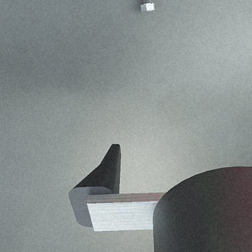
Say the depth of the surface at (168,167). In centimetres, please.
24.7 centimeters
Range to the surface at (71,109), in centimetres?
20.2 centimeters
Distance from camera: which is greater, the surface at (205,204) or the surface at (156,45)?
The surface at (156,45)
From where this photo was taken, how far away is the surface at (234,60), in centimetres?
22.6 centimeters
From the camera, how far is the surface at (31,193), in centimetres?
21.8 centimeters
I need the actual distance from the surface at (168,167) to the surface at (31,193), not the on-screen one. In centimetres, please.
12.3 centimeters
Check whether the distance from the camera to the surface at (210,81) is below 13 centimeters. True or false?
False
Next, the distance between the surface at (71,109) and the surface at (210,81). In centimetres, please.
12.5 centimeters
